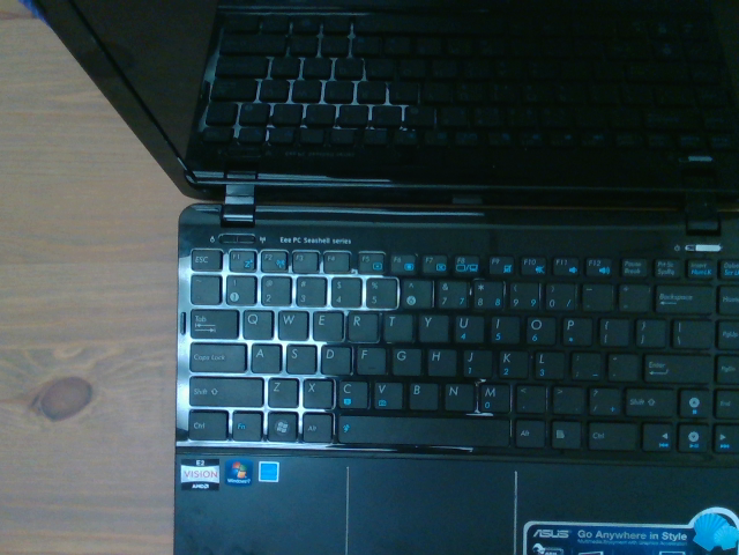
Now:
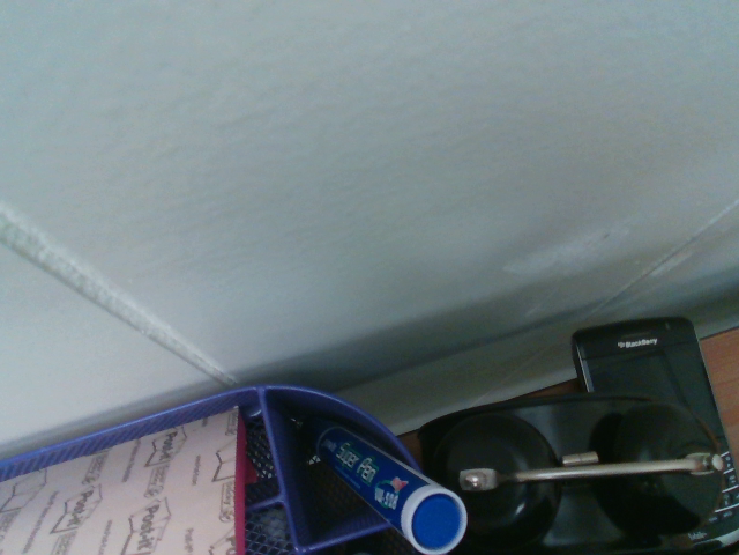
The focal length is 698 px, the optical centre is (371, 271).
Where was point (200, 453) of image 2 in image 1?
out of view
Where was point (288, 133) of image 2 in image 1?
out of view
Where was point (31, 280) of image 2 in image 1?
out of view
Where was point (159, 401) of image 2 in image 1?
out of view
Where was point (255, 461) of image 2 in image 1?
out of view
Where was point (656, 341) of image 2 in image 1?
out of view
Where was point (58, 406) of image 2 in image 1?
out of view
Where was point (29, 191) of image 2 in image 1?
out of view
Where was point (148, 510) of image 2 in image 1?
out of view
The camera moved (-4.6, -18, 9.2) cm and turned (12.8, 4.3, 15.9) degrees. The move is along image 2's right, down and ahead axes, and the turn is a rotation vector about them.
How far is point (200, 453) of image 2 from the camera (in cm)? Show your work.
Same point in image 1: out of view, so can't triangulate
Estimated depth ≈ 24.5 cm
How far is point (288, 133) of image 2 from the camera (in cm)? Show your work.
Same point in image 1: out of view, so can't triangulate
Estimated depth ≈ 10.6 cm
